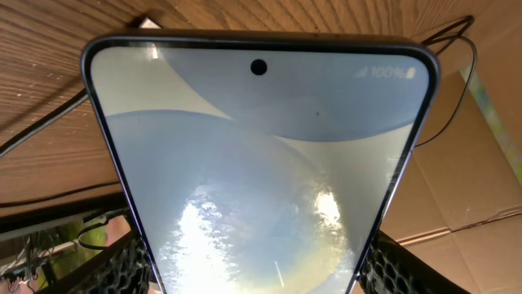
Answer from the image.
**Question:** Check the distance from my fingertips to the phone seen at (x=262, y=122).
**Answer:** It measures 5.2 centimetres.

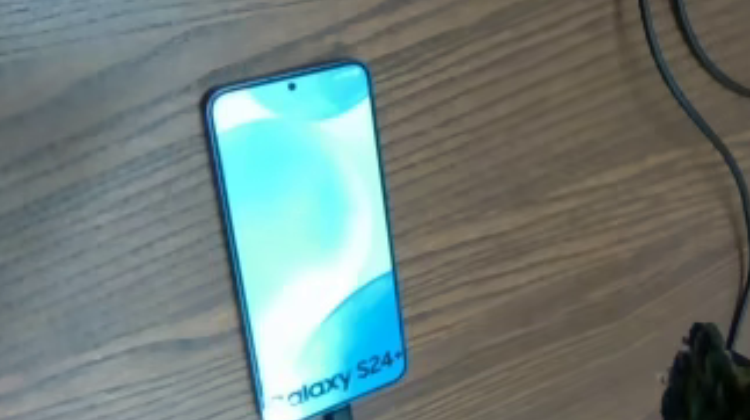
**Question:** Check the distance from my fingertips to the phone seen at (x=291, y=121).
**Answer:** It measures 22.4 centimetres.

